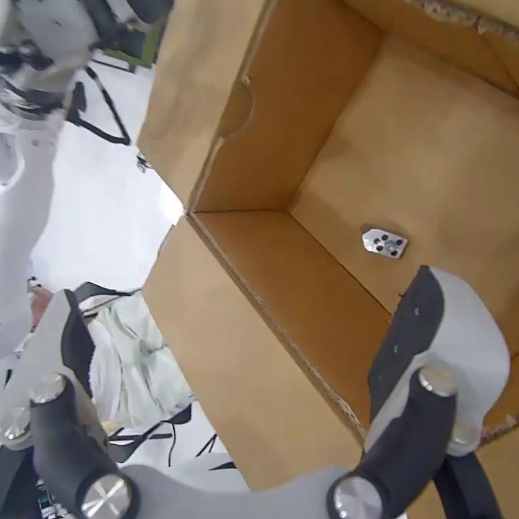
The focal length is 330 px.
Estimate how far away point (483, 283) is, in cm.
28.8
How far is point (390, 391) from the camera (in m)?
0.083
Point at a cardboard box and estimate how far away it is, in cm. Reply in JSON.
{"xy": [323, 100], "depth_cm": 33.9}
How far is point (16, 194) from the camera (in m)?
0.358
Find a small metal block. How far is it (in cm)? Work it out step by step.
Location: (381, 242)
Edges: (362, 236), (404, 249)
Span in pixels = sqrt((404 - 362)**2 + (249 - 236)**2) = 44 px
Physical span ~ 4.4 cm
Distance from the camera = focal length * physical span / span in pixels = 330 * 4.4 / 44 = 33.0 cm
